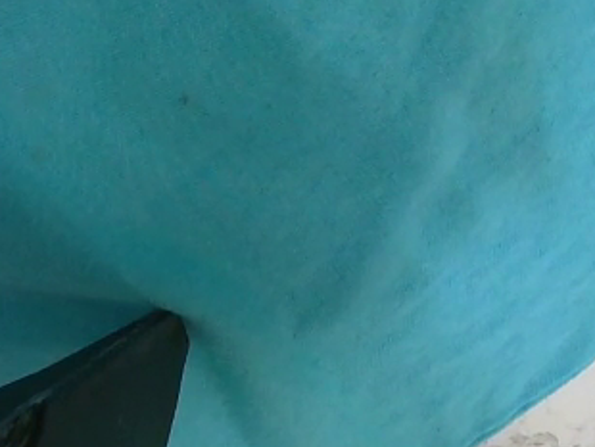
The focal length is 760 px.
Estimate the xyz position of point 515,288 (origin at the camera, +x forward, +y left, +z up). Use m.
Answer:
(0.182, -0.054, -0.016)

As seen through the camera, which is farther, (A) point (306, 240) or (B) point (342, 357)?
(B) point (342, 357)

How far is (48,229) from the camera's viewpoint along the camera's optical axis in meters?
0.14

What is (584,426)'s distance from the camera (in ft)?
0.75

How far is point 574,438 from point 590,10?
5.68 inches

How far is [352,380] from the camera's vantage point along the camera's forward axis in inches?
7.12

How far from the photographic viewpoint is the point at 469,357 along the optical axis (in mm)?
191

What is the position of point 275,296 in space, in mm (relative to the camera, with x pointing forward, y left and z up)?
(159, 4, -15)

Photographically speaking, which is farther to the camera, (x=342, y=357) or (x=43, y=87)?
(x=342, y=357)

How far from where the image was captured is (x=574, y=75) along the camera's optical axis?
15.3 cm

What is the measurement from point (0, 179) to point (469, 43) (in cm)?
8.6

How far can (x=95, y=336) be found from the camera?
150 mm

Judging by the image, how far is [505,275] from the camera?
0.18 metres

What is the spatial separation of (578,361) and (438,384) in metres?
0.05

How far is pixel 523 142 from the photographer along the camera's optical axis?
0.16 metres

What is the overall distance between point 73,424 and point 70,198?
1.70 inches

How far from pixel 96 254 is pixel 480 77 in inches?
3.15

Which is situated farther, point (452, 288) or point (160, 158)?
point (452, 288)

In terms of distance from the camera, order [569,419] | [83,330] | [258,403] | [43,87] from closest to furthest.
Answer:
[43,87], [83,330], [258,403], [569,419]

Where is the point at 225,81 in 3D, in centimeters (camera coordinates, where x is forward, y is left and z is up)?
(13.1, 1.2, 2.4)

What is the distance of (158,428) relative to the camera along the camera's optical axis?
13.9 centimetres

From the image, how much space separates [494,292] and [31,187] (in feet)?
0.35

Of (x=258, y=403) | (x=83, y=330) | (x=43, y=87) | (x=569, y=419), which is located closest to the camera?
(x=43, y=87)
